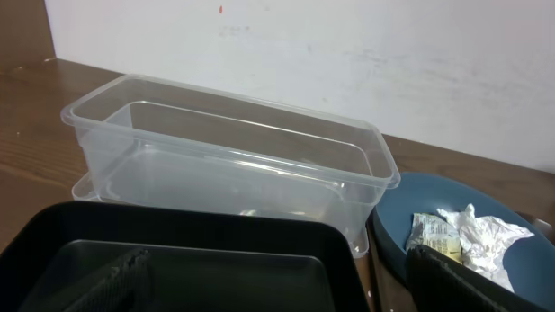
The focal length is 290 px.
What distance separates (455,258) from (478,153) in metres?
0.396

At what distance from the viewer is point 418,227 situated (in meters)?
0.351

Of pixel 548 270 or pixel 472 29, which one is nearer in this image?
pixel 548 270

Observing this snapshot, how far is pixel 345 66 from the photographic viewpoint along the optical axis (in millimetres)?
560

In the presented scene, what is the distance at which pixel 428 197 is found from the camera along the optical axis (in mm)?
398

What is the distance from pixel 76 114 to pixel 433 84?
22.35 inches

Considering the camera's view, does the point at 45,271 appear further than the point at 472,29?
No

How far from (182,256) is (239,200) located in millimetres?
76

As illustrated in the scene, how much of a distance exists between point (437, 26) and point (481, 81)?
13.7cm

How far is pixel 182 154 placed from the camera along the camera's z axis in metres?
0.271

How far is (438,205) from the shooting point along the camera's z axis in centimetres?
39.7

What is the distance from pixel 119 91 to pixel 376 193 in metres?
0.306

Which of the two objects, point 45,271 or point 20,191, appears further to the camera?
point 20,191

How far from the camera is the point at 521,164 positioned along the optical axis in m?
0.605

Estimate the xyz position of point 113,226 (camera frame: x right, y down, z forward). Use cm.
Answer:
(-15.1, 6.5, 26.7)

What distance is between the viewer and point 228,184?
28.7cm

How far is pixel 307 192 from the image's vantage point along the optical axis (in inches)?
10.98

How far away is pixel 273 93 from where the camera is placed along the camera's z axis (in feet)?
1.985

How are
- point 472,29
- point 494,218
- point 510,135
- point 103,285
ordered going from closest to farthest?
point 103,285
point 494,218
point 472,29
point 510,135

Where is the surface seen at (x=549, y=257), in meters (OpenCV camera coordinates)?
(0.290, 0.108, 0.307)

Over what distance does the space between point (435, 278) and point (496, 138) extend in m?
0.649

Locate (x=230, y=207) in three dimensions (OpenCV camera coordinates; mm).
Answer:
(-49, 54, 305)

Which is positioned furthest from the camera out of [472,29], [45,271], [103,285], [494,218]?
[472,29]
